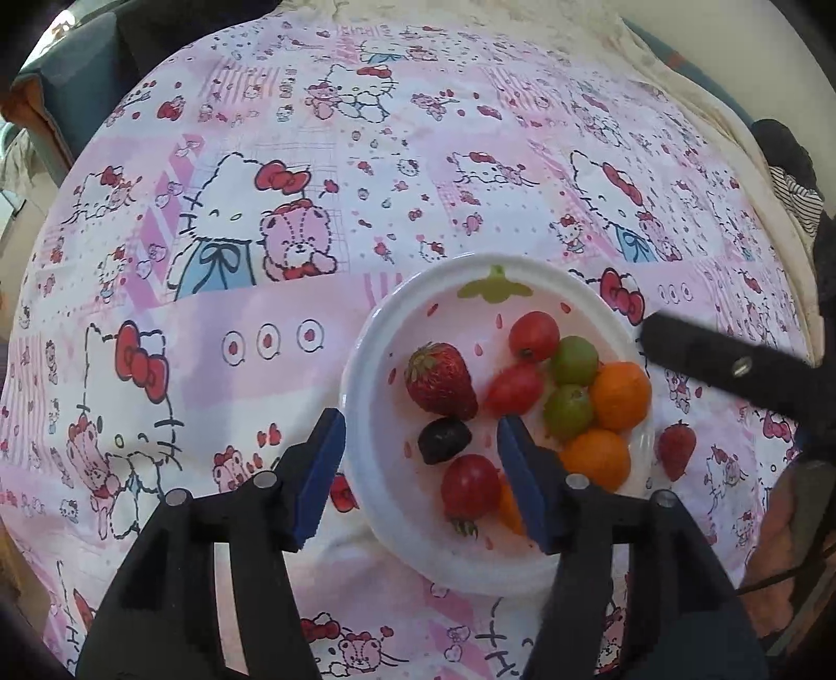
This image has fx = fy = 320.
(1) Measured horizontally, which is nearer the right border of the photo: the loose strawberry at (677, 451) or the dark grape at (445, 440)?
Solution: the loose strawberry
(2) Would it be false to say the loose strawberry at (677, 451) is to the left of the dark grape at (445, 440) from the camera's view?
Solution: yes
